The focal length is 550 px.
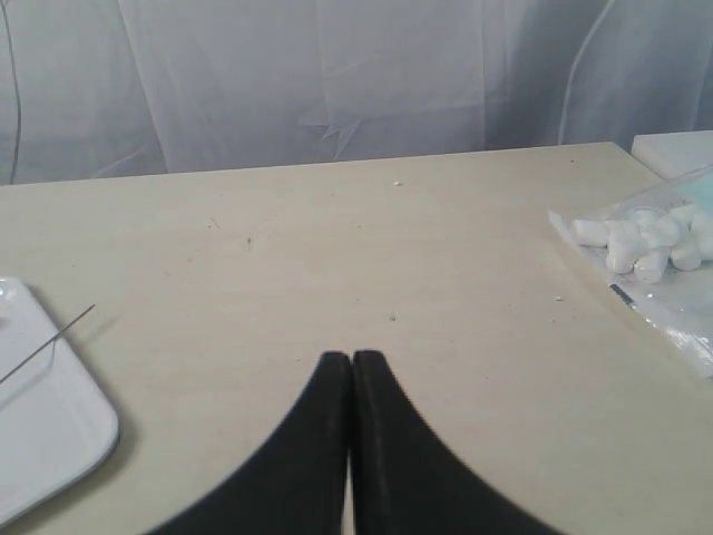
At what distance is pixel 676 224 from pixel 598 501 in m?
0.265

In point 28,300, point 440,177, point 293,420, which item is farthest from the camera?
point 440,177

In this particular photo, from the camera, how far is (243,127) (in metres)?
0.777

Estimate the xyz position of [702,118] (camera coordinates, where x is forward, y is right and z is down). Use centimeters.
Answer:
(77.7, 48.8, -17.6)

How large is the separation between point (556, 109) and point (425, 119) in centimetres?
18.2

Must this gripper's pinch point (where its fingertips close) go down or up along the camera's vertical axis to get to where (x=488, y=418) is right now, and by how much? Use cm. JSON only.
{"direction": "down", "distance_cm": 7.3}

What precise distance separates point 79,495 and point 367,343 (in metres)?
0.195

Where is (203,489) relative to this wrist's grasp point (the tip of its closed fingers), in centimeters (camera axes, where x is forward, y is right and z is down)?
(18.3, -8.2, 10.3)

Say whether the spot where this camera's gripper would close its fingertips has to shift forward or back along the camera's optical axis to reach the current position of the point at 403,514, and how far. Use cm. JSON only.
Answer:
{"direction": "back", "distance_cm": 5.8}

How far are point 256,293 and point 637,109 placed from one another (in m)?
0.613

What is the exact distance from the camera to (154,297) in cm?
46.0

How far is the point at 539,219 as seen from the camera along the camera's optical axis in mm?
528

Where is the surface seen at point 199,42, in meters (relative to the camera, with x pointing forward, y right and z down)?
(0.714, -0.200, -0.260)

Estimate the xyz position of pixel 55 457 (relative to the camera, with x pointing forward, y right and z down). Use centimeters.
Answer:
(32.3, -17.4, 12.4)

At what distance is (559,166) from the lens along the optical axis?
2.053ft

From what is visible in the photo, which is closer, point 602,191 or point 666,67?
point 602,191

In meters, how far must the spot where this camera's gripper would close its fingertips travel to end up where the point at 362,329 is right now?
0.289

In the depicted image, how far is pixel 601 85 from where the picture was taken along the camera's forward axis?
74.9cm

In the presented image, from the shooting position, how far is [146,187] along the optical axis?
0.646 m

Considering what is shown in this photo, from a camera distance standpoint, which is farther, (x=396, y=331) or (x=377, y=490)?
(x=396, y=331)

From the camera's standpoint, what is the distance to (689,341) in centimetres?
35.5

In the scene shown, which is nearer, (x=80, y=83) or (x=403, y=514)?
(x=403, y=514)

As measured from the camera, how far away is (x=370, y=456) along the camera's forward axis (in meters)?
0.079

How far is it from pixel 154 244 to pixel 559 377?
1.249 feet

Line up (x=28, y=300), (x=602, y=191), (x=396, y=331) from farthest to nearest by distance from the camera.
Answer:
(x=602, y=191)
(x=28, y=300)
(x=396, y=331)

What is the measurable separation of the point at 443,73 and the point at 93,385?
57.0cm

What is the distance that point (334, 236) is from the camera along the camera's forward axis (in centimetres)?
52.4
